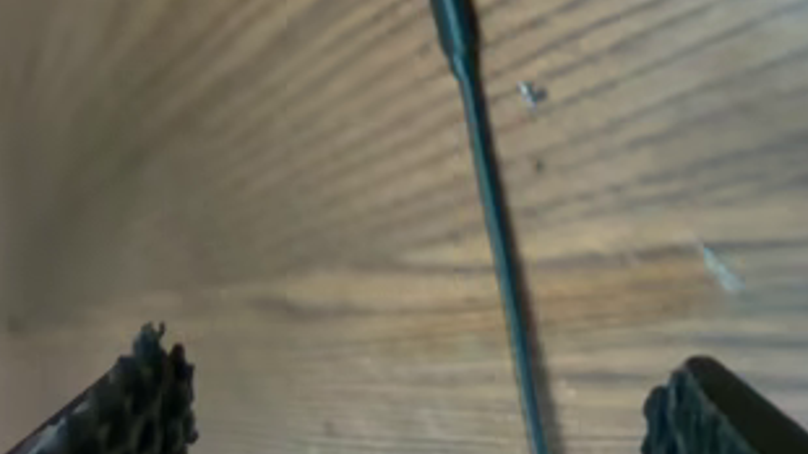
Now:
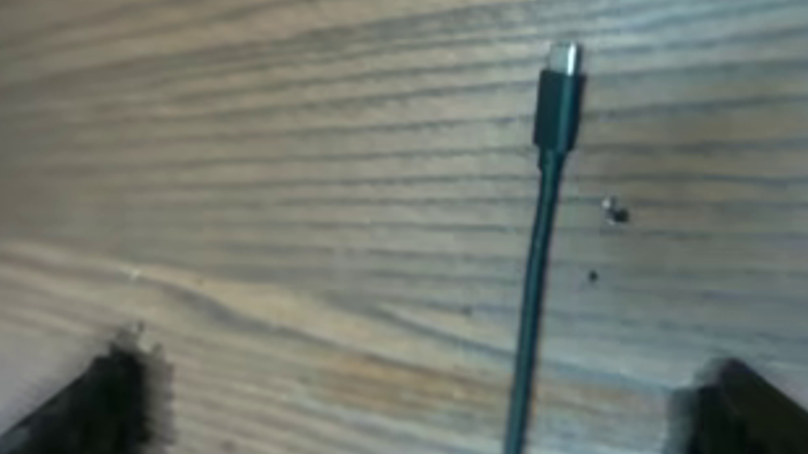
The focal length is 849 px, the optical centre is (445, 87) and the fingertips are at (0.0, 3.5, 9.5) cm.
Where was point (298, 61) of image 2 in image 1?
[276, 64]
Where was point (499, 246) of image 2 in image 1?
[461, 165]
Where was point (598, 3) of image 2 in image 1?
out of view
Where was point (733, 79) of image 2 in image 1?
out of view
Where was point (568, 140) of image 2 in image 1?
[468, 43]
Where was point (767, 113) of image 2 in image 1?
out of view
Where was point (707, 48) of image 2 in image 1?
out of view
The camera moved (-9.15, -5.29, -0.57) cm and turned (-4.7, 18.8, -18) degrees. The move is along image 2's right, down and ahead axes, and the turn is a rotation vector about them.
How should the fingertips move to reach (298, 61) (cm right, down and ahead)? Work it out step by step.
Same point in image 1: (276, 64)
Lens distortion: small
Corrected for the turn = (276, 64) rotated by (4.7, -18.8, 18) degrees = (-14, -119)
Disparity in x = -14 - 298 = -312 px
Pixels from centre = -14 - 445 = -459 px
Depth = (focal length · move right - pixels from centre · move ahead) / disparity = (849 · (-9.15) - (-459) · (-0.57)) / (-312) = (-7768.35 - 261.63) / (-312) = -8029.98 / (-312) = 25.7 cm
Right of the camera = (x - centre x) · depth / focal length = (298 - 445) · 25.7 / 849 = -4.4 cm
Down from the camera = (y - centre y) · depth / focal length = (61 - 87) · 25.7 / 849 = -0.8 cm
Offset = (right, down, depth) - fingertips = (-4.4, -0.8, 25.7) - (0.0, 3.5, 9.5) = (-4.4, -4.3, 16.2) cm
If I closed now, would that point be between the fingertips? no
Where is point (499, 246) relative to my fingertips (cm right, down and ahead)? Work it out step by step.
Same point in image 1: (461, 165)
Lens distortion: small
Corrected for the turn = (461, 165) rotated by (4.7, -18.8, 18) degrees = (163, 54)
Disparity in x = 163 - 499 = -336 px
Pixels from centre = 163 - 445 = -282 px
Depth = (focal length · move right - pixels from centre · move ahead) / disparity = (849 · (-9.15) - (-282) · (-0.57)) / (-336) = (-7768.35 - 160.74) / (-336) = -7929.09 / (-336) = 23.6 cm
Right of the camera = (x - centre x) · depth / focal length = (499 - 445) · 23.6 / 849 = 1.5 cm
Down from the camera = (y - centre y) · depth / focal length = (246 - 87) · 23.6 / 849 = 4.4 cm
Offset = (right, down, depth) - fingertips = (1.5, 4.4, 23.6) - (0.0, 3.5, 9.5) = (1.5, 0.9, 14.1) cm
If I closed now, would that point be between the fingertips? no
